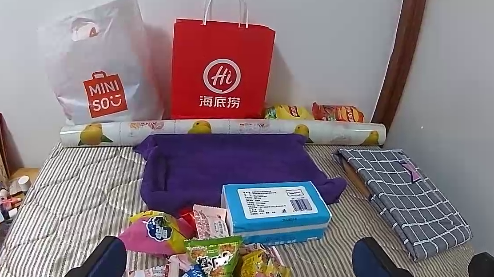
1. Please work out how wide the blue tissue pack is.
Around 3.9 inches.
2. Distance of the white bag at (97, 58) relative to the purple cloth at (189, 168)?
Around 11.9 inches.
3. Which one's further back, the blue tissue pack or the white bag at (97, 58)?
The white bag.
